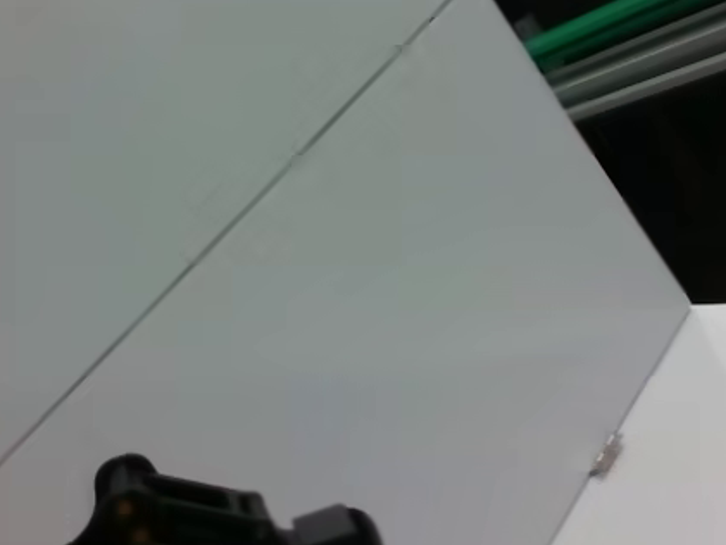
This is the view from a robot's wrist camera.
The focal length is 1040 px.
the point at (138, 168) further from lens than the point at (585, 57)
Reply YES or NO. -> NO
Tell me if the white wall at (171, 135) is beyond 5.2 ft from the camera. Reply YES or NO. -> NO
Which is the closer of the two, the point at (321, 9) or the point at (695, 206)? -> The point at (321, 9)
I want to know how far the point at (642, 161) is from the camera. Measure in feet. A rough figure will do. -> 10 ft
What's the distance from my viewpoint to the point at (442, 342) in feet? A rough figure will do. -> 3 ft
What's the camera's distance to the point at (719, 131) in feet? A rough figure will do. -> 9 ft
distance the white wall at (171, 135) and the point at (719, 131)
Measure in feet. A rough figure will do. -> 8 ft
